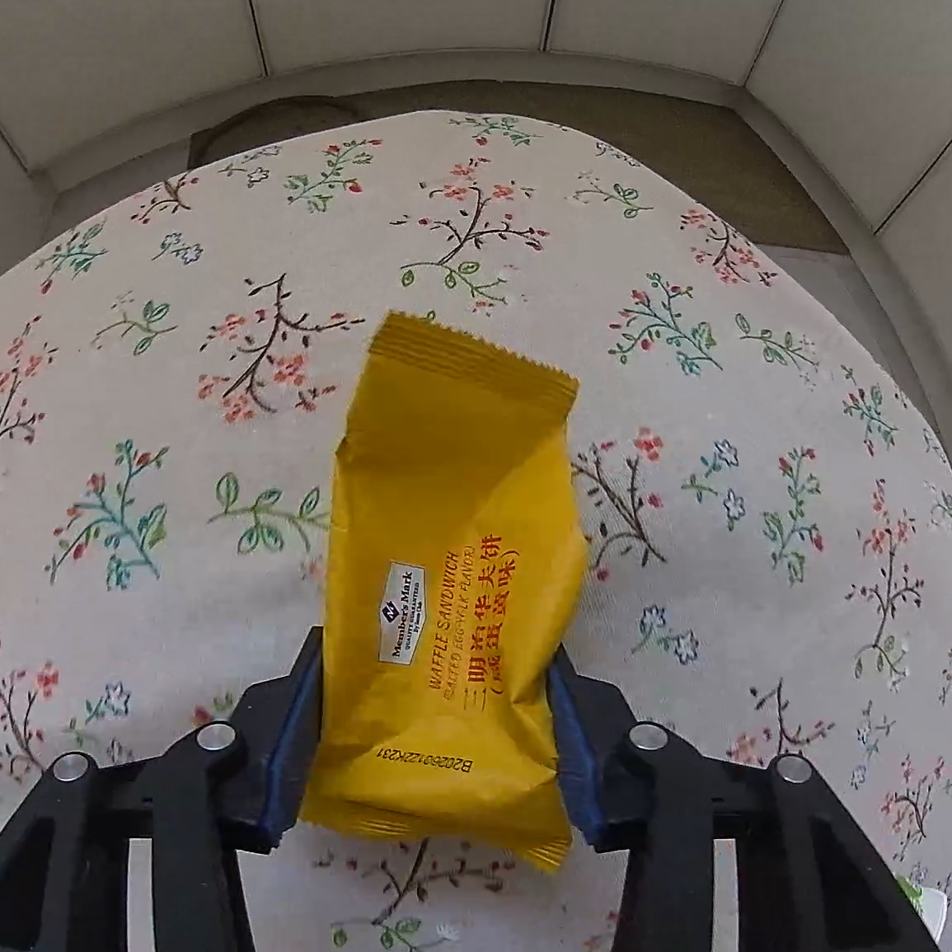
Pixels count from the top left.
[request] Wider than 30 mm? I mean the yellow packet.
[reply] yes
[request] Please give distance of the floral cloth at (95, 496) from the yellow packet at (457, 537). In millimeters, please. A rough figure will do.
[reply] 109 mm
